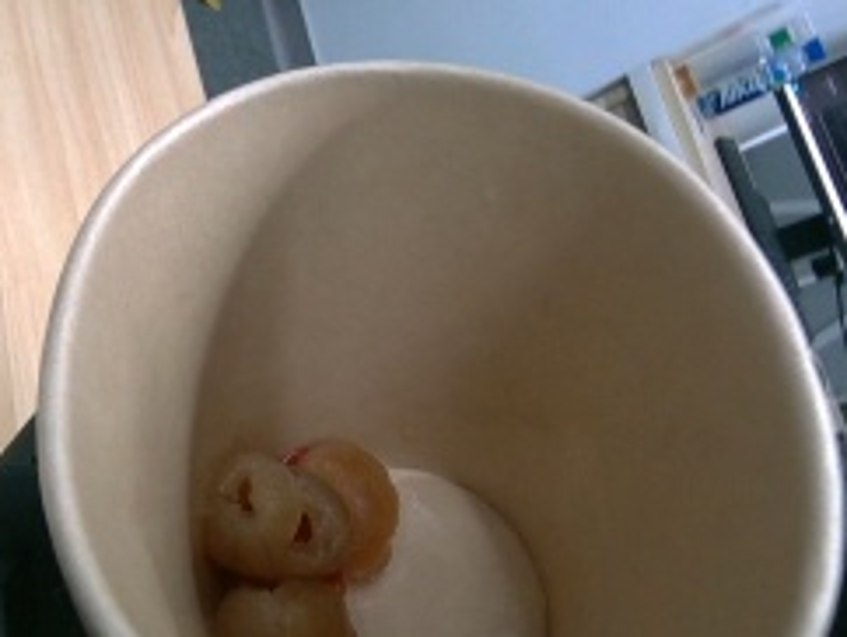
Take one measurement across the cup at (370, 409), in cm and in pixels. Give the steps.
True span ≈ 7.4 cm
Endpoints: (40, 409), (827, 409)
Apparent span = 827 − 40 = 787 px
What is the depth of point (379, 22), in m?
1.633
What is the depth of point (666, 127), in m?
1.292
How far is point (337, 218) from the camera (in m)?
0.109
